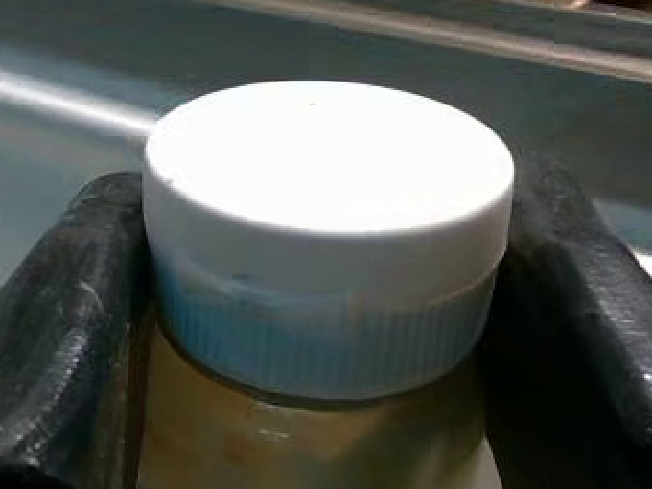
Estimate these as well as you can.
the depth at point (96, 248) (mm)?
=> 71 mm
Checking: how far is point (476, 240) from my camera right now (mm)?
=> 71 mm
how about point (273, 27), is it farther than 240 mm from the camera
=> no
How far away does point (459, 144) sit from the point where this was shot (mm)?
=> 85 mm
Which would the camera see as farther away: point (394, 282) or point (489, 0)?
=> point (489, 0)
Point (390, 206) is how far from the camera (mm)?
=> 69 mm
